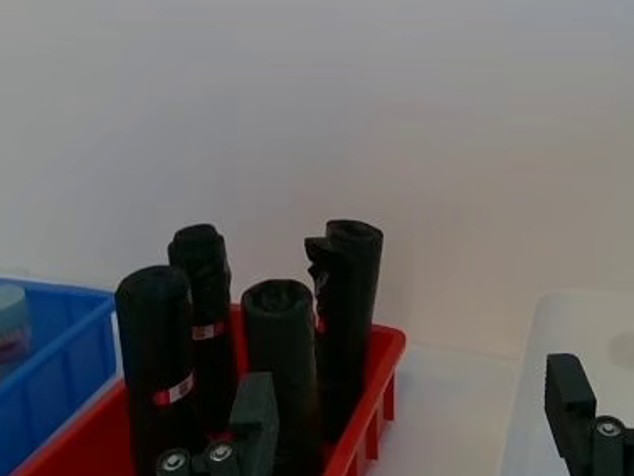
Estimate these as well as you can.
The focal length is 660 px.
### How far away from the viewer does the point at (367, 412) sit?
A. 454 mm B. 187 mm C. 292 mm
A. 454 mm

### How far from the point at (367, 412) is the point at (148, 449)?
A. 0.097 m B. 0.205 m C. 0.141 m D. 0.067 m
C. 0.141 m

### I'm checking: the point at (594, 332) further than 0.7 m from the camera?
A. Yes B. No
B. No

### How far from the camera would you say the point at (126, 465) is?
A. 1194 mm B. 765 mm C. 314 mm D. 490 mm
D. 490 mm

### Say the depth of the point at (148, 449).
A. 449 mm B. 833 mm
A. 449 mm

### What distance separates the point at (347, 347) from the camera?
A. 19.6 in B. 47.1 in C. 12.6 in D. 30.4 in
A. 19.6 in

